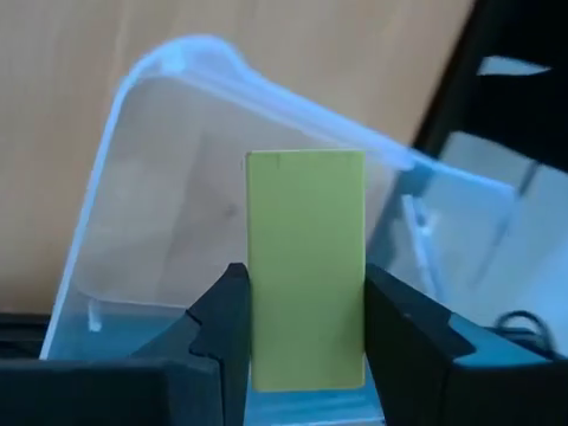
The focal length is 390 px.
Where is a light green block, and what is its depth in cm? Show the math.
Location: (304, 184)
Edges: (305, 150), (308, 389)
Apparent size = √((308 − 305)² + (389 − 150)²) = 239 px
Real size ≈ 5.6 cm
Distance from the camera = focal length × real size / apparent size = 390 × 5.6 / 239 = 9.1 cm
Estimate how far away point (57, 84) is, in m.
0.160
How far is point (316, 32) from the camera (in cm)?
20.6
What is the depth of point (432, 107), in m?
0.269
